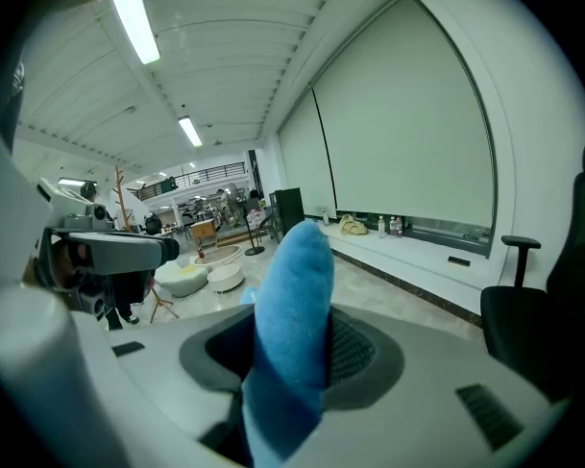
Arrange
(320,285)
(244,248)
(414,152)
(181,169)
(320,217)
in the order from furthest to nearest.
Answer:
(181,169) → (244,248) → (320,217) → (414,152) → (320,285)

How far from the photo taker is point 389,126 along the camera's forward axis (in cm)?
91.7

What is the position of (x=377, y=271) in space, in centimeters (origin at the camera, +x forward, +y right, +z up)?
(130.1, 85.0, -37.1)

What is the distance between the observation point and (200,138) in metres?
2.33

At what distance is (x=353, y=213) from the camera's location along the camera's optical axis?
1.78 m

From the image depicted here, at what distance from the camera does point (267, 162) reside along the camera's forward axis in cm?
381.2

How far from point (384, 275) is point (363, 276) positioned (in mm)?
223

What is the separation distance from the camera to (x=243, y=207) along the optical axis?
2556 millimetres

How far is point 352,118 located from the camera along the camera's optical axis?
1.22 meters

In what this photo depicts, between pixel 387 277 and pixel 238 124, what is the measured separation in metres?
3.89

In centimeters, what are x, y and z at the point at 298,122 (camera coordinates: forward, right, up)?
(217.1, 10.7, 194.6)

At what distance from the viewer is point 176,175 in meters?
6.50

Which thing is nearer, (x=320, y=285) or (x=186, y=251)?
(x=320, y=285)

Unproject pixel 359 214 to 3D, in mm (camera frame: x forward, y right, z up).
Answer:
(1741, 853, 244)

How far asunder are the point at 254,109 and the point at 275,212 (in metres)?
2.22

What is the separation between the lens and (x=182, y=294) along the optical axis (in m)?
1.50

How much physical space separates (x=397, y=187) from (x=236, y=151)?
4151 millimetres

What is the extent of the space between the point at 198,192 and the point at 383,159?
8.09 m

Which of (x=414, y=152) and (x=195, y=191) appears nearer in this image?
(x=414, y=152)

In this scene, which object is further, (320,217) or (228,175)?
(228,175)

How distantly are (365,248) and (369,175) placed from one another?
74.3 centimetres

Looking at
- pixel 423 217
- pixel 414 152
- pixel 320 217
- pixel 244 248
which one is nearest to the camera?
pixel 414 152

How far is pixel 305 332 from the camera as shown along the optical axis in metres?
0.07
